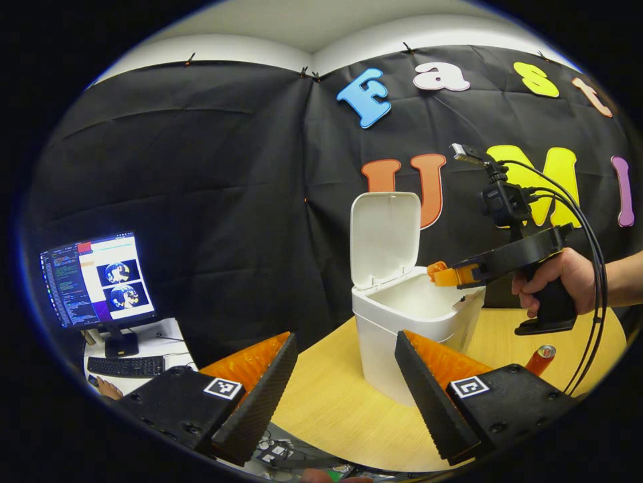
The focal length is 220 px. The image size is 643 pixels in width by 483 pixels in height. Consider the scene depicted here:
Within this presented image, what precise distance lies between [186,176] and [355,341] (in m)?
0.874

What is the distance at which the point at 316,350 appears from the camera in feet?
1.964

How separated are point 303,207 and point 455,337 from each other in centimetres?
80.6

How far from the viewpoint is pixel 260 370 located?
0.300 feet

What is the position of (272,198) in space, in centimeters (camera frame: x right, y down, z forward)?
(-20.2, -19.7, 84.9)

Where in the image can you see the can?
(539, 359)

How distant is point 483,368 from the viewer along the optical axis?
68 millimetres

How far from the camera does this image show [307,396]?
0.400 metres

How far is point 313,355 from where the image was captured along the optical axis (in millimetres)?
575

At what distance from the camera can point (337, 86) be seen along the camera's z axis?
78.3 centimetres

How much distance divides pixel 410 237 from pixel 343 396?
0.458 metres

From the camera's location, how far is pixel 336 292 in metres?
0.933

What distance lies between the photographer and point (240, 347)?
0.813m

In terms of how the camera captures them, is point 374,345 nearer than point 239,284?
Yes

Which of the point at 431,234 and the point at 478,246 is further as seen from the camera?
the point at 431,234

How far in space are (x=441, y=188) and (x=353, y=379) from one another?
70.6 centimetres

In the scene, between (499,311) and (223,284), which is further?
(223,284)

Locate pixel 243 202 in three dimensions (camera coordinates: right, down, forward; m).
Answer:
(-0.309, -0.173, 0.791)
